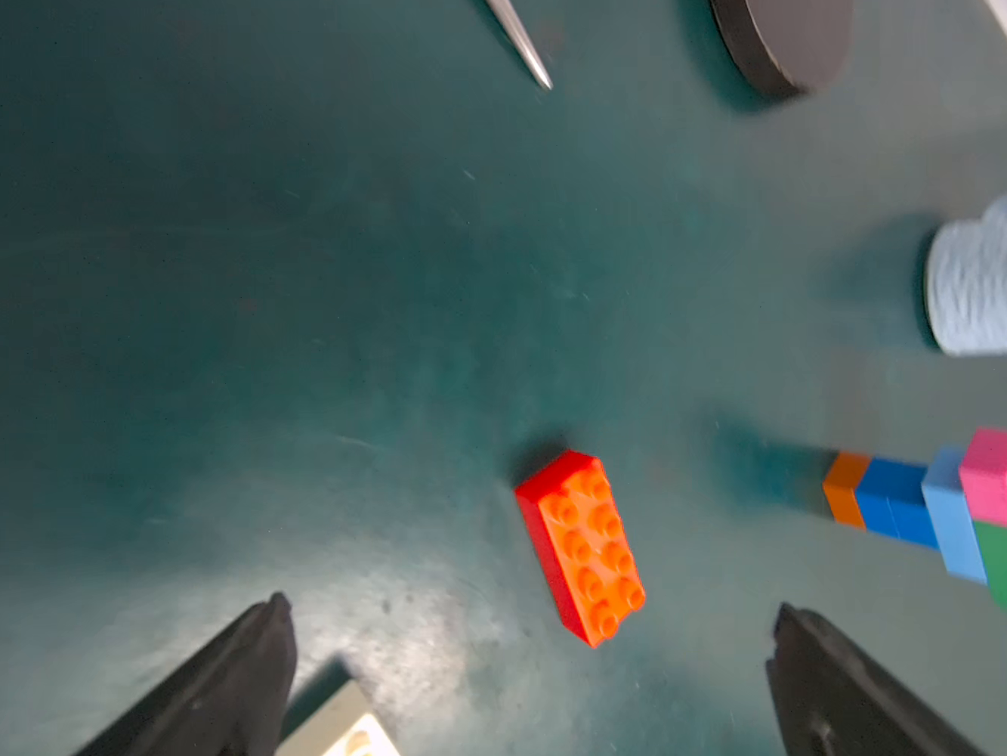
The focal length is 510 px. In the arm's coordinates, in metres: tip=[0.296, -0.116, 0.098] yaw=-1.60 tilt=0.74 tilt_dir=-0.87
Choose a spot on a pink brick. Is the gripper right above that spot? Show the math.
Pink brick: pixel (1002, 476)
Spot straight below the gripper: (381, 513)
Error right in the image ≈ 0.268 m
Error up in the image ≈ -0.006 m (as if seen from straight overhead; perspective puts the point's pixel above the landing spot)
Image right, in the arm's axes = (cos(yaw), sin(yaw)) = (cos(-1.60), sin(-1.60)) = (-0.029, -1.000)
Image up, in the arm's axes = (-sin(yaw), cos(yaw)) = (1.000, -0.029)
Move = error right * image right + error up * image up = 0.268 * (-0.029, -1.000) + (-0.006) * (1.000, -0.029) = (-0.014, -0.268) m
Goal = tip + move = (0.296, -0.116) + (-0.014, -0.268) = (0.282, -0.384) m
Length of the move = sqrt((-0.014)^2 + (-0.268)^2) = 0.268 m
Lined up (within 0.02 m)? 0.268 >= 0.02, so no
